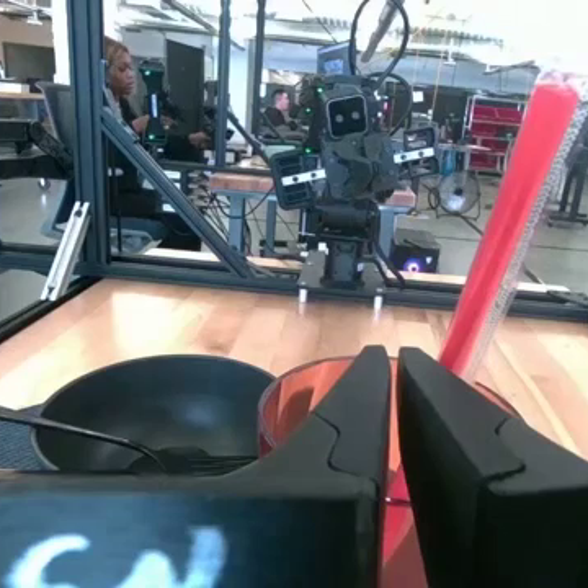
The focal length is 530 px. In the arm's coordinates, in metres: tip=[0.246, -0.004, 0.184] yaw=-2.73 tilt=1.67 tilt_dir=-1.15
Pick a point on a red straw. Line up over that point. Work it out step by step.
Red straw: pixel (513, 213)
Spot straight below the gripper: below the picture
Offset right in the picture ≈ 0.013 m
Offset up in the picture ≈ -0.019 m (measured parallel to the ground, though from here the point appears above the landing spot)
Picture right, in the arm's axes = (cos(yaw), sin(yaw)) = (cos(-2.73), sin(-2.73)) = (-0.916, -0.400)
Picture up, in the arm's axes = (-sin(yaw), cos(yaw)) = (0.400, -0.916)
Move = offset right × picture right + offset up × picture up = 0.013 × (-0.916, -0.400) + (-0.019) × (0.400, -0.916) = (-0.020, 0.012) m
Goal = tip + move = (0.246, -0.004) + (-0.020, 0.012) = (0.226, 0.008) m
Length of the move = √((-0.020)² + 0.012²) = 0.023 m
Lined up before moving (within 0.02 m)? 0.023 ≥ 0.02, so no
